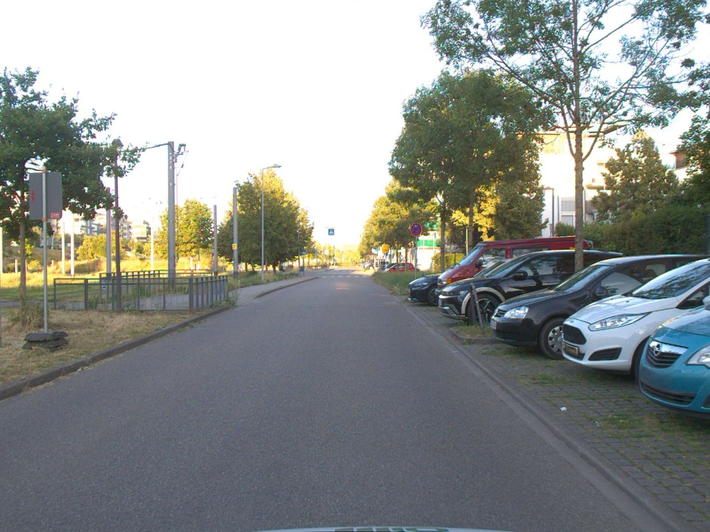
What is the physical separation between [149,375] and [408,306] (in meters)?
14.8

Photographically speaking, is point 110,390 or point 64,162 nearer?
point 110,390

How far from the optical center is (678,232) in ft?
70.8

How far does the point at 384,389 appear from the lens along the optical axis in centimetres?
869

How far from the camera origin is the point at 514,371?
9.91 metres

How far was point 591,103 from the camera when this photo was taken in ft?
53.7

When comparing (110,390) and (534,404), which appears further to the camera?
(110,390)

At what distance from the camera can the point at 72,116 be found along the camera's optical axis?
15.3m

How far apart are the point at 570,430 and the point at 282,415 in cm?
275

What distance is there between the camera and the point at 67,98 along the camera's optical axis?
15604 millimetres

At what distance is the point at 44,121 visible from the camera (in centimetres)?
1401

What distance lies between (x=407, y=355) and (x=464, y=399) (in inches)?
145

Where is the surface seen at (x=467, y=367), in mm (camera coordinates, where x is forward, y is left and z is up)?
(10414, -1643, -1403)

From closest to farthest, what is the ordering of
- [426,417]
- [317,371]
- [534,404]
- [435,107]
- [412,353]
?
1. [426,417]
2. [534,404]
3. [317,371]
4. [412,353]
5. [435,107]

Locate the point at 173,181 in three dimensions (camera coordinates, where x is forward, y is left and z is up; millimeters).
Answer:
(31576, 7990, 3550)

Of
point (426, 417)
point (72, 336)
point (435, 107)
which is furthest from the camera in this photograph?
point (435, 107)

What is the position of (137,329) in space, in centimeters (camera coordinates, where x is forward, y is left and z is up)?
(1520, 460, -128)

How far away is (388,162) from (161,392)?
1119 inches

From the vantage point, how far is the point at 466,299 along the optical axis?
15604 mm

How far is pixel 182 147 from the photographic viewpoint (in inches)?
1254

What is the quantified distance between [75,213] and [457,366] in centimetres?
940

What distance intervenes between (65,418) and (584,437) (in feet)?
16.4

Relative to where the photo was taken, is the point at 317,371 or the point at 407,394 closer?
the point at 407,394
